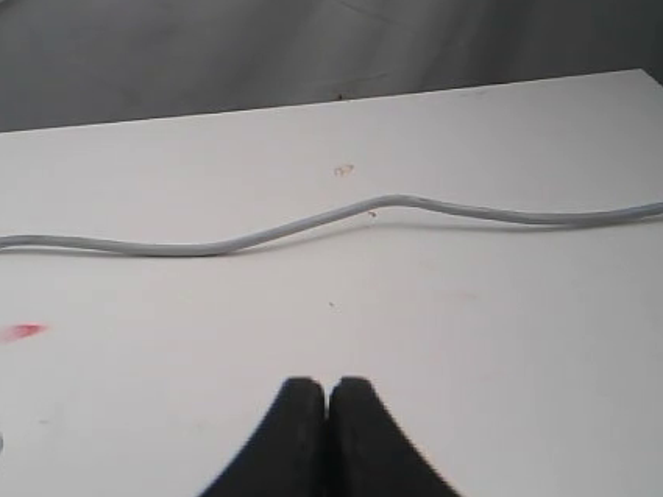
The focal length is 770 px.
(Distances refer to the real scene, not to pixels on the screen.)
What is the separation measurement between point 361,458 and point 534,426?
28.3 centimetres

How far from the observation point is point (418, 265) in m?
0.463

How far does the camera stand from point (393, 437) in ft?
0.311

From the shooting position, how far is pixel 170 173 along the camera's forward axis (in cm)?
58.4

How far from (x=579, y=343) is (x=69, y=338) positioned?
273 millimetres

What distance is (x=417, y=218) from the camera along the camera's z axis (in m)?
0.507

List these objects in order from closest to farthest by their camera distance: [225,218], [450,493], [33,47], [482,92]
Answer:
[450,493] → [225,218] → [482,92] → [33,47]

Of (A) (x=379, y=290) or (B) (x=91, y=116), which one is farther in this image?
(B) (x=91, y=116)

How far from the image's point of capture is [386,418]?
3.87 inches

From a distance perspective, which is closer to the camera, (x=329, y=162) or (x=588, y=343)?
(x=588, y=343)

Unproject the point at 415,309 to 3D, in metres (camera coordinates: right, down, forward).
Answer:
(0.047, 0.034, 0.428)

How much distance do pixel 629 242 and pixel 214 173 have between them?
0.966ft

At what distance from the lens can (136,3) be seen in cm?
89.9

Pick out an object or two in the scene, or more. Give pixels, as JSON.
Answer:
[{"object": "cord", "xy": [333, 217]}]

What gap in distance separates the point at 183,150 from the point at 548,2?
1.796 feet

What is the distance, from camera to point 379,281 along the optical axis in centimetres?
45.2

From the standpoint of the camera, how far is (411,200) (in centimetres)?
51.0

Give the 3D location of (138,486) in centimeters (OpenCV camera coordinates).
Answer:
(-8.5, 10.4, 33.5)
